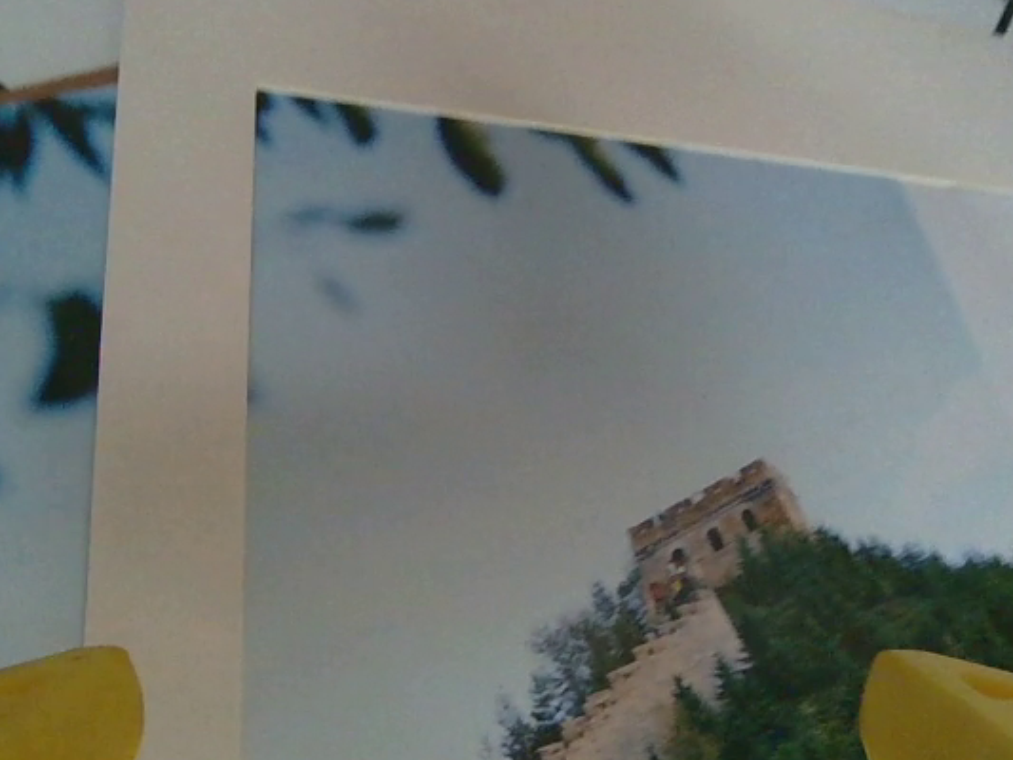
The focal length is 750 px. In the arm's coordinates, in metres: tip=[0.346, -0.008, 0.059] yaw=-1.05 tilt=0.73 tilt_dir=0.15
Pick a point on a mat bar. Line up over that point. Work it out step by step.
Mat bar: pixel (172, 428)
Spot straight below the gripper: (417, 649)
Error right in the image ≈ -0.045 m
Error up in the image ≈ 0.040 m
Image right, in the arm's axes = (cos(yaw), sin(yaw)) = (cos(-1.05), sin(-1.05)) = (0.498, -0.867)
Image up, in the arm's axes = (-sin(yaw), cos(yaw)) = (0.867, 0.498)
Move = error right · image right + error up · image up = -0.045 · (0.498, -0.867) + 0.040 · (0.867, 0.498) = (0.012, 0.059) m
New position = tip + move = (0.346, -0.008) + (0.012, 0.059) = (0.358, 0.051) m
Distance to move = √(0.012² + 0.059²) = 0.060 m
Lined up to begin with (within 0.02 m)? 0.060 ≥ 0.02, so no
